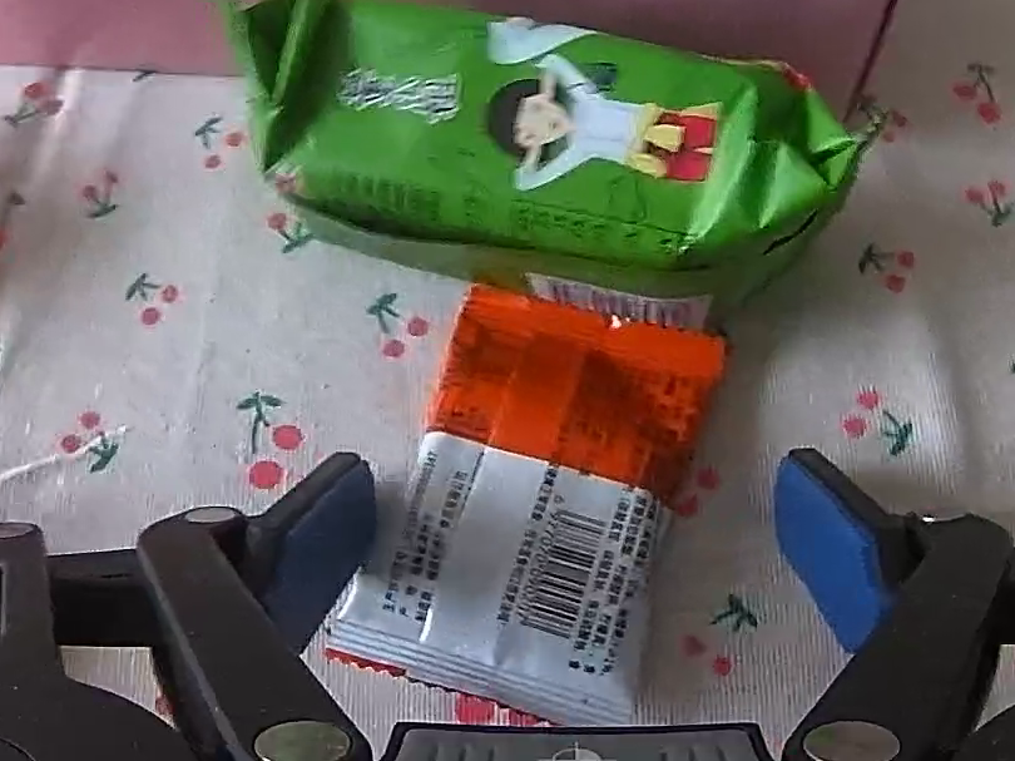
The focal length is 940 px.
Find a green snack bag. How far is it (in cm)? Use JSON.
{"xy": [483, 147], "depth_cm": 14.0}
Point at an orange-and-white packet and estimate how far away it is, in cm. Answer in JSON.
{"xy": [503, 583], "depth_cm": 13.7}
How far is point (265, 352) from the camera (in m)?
0.169
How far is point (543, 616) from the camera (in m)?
0.134
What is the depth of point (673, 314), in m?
0.157
